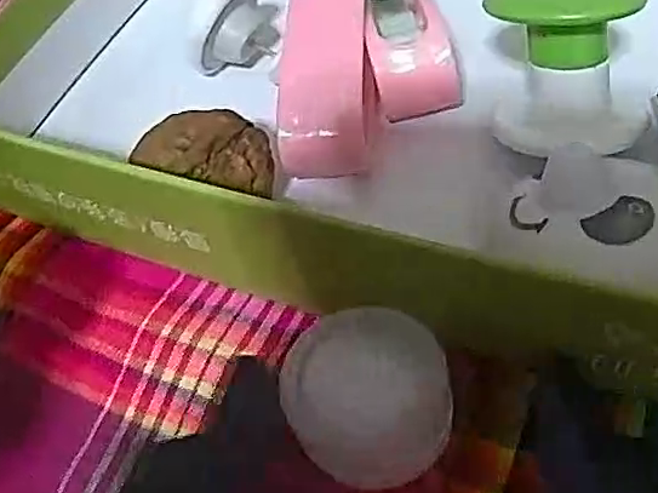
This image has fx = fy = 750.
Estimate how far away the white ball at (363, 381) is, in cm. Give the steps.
True span ~ 3.0 cm
Edge pixels: (353, 309), (379, 489)
Span in the image = sqrt((379 - 353)**2 + (489 - 309)**2) = 182 px
Distance from the camera = focal length * true span / span in the image = 750 * 3.0 / 182 = 12.4 cm
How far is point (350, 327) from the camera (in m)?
0.120
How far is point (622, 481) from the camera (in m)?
0.086
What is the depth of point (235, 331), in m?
0.141
